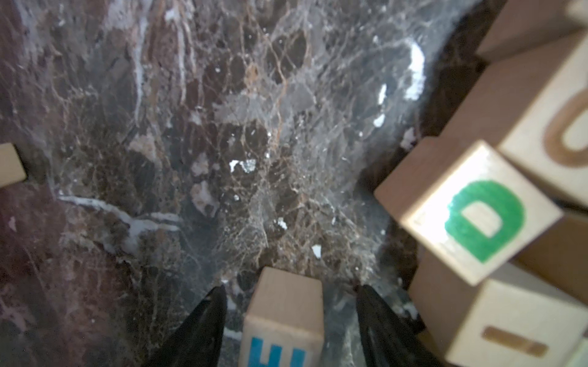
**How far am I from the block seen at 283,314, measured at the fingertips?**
approx. 1.8 cm

